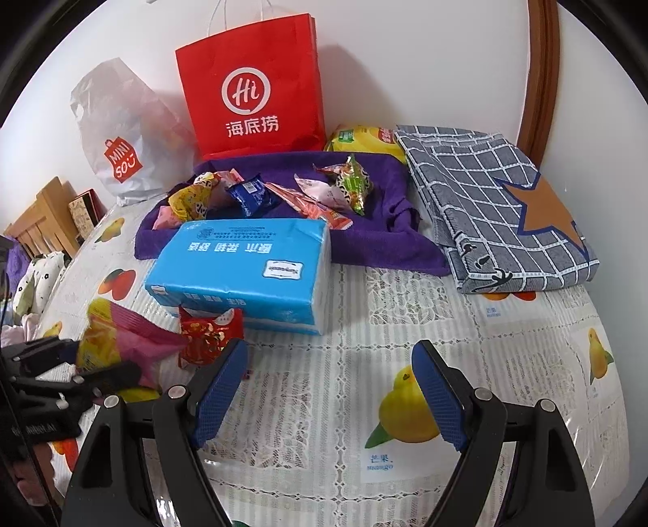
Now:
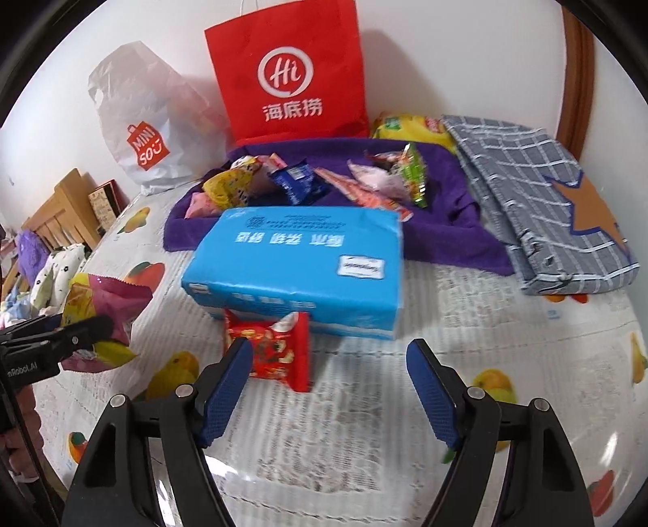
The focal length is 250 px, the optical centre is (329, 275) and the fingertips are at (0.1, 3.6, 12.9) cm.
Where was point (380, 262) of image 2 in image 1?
[299, 266]
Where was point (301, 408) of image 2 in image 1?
[241, 393]
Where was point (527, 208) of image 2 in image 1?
[468, 211]
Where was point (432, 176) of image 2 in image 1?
[378, 185]
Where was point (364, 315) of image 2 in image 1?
[285, 311]
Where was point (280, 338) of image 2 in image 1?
[219, 330]
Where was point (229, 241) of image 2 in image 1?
[183, 250]
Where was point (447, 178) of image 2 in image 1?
[389, 186]
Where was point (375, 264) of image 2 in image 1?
[294, 267]
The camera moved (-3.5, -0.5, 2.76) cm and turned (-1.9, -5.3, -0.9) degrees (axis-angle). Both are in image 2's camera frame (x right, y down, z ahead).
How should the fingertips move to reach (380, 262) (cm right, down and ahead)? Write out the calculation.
Match in image 1: (299, 266)
Lens distortion: small
Corrected for the turn = (299, 266) rotated by (1.9, 5.3, 0.9) degrees = (322, 257)
Shift in x = 322 - 380 = -58 px
Pixels from centre = 322 - 329 = -7 px
Depth = (focal length × move right - pixels from centre × move ahead) / shift = (250 × (-3.5) - (-7) × 2.76) / (-58) = (-875 - (-19.32)) / (-58) = -855.68 / (-58) = 14.8 cm
Right of the camera = (x - centre x) × depth / focal length = (380 - 329) × 14.8 / 250 = 3.0 cm
Down from the camera = (y - centre y) × depth / focal length = (262 - 275) × 14.8 / 250 = -0.8 cm
Offset = (right, down, depth) - fingertips = (3.0, -0.8, 14.8) - (0.1, 3.6, 12.9) = (2.9, -4.4, 1.9) cm
Would closing now pinch that exact spot? no
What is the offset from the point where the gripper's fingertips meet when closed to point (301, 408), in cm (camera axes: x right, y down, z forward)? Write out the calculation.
Match in image 1: (241, 393)
Lens distortion: too large to triangulate
Estimated depth ≈ 14.9 cm
Right of the camera ≈ -1.9 cm
Down from the camera ≈ 8.9 cm
Offset = (right, down, depth) - fingertips = (-1.9, 8.9, 14.9) - (0.1, 3.6, 12.9) = (-2.0, 5.3, 2.0) cm
Would closing now pinch that exact spot? no
